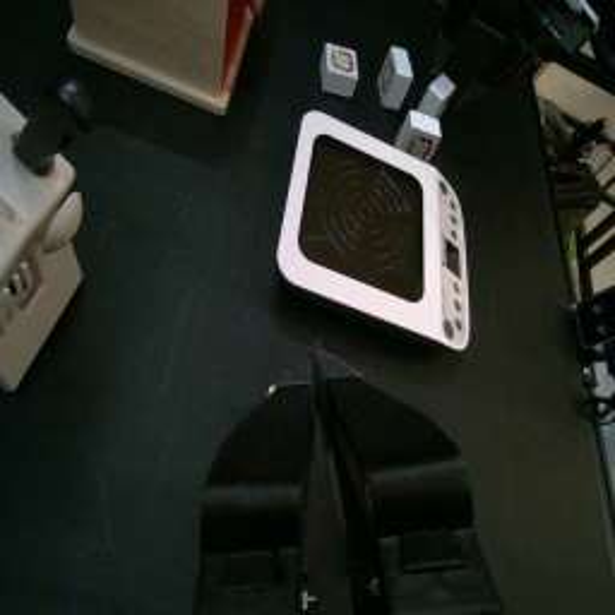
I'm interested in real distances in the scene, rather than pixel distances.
From the spot at column 13, row 174 to the spot at column 318, row 556 it is 24.1 cm.
By my estimate, the spot at column 318, row 556 is 25.6 cm from the camera.
The estimated depth of the spot at column 13, row 174 from the camera is 17.7 cm.
